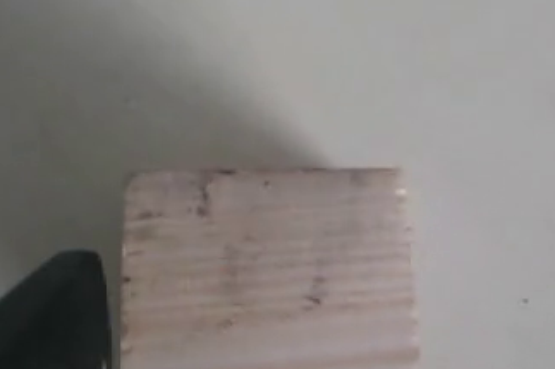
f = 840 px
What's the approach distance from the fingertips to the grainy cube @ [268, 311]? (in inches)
Along the gripper's pointing direction, the grainy cube @ [268, 311] lies ahead of the fingertips by 0.8 inches.

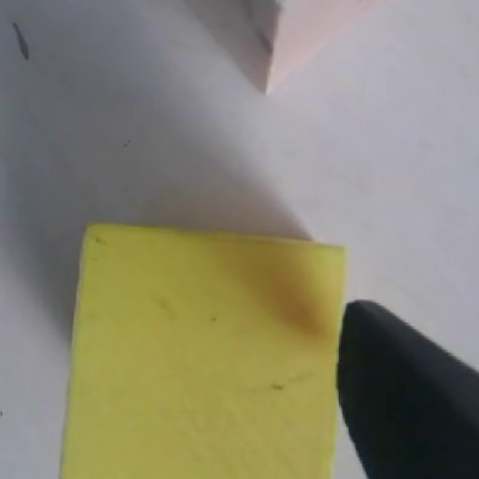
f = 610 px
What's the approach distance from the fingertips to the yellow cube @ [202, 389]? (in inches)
Along the gripper's pointing direction, the yellow cube @ [202, 389] lies ahead of the fingertips by 0.4 inches.

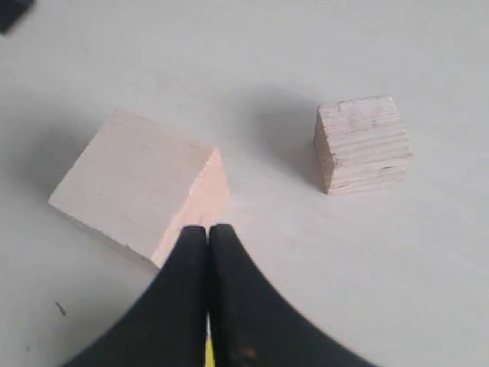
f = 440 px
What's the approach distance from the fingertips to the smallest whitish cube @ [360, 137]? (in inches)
Along the gripper's pointing direction, the smallest whitish cube @ [360, 137] lies ahead of the fingertips by 6.9 inches.

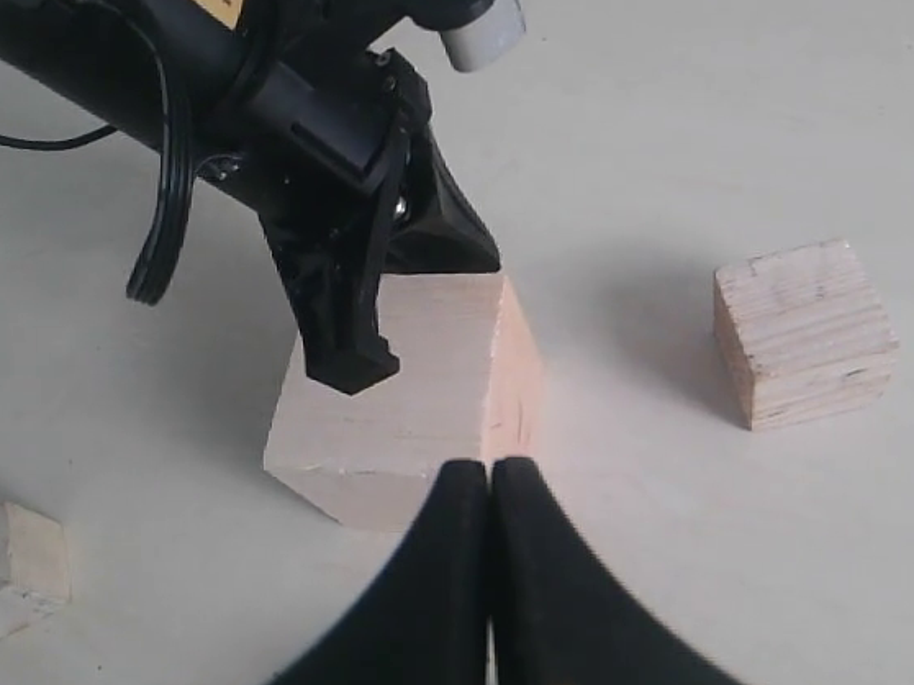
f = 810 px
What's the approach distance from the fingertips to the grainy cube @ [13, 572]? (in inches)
Along the gripper's pointing direction, the grainy cube @ [13, 572] lies ahead of the fingertips by 7.1 inches.

